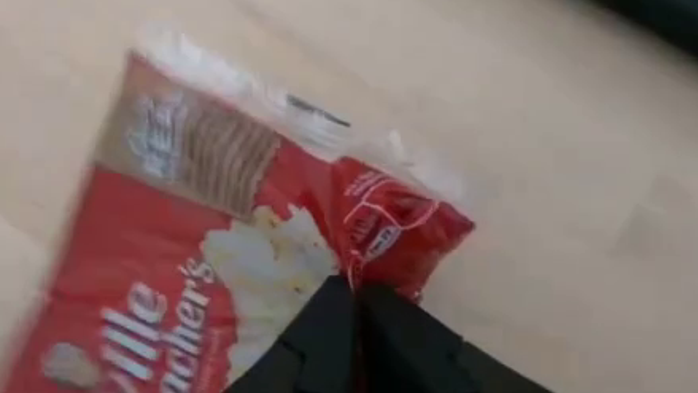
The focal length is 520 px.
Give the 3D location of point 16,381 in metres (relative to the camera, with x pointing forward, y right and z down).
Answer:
(0.131, -0.091, 0.050)

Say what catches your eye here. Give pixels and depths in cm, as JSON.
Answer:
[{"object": "red popcorn packet", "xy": [190, 293], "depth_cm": 13.4}]

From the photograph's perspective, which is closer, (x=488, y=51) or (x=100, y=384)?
(x=100, y=384)

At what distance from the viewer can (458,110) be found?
0.161m

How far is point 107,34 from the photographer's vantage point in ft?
0.537

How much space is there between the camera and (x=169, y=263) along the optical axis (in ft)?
0.451

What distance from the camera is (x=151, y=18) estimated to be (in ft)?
0.544

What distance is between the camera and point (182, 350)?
0.428ft

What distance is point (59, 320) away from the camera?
13.5cm

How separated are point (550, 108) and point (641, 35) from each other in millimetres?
39

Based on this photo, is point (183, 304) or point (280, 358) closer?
point (280, 358)

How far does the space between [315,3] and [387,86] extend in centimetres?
3.7

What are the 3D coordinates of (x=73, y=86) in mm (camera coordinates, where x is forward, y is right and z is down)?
(158, -88, -35)

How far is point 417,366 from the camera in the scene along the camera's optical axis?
0.067 meters

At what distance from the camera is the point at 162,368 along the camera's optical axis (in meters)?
0.129

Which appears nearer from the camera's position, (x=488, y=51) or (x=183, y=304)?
(x=183, y=304)

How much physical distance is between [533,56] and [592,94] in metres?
0.021

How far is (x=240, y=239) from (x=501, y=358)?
3.03 inches
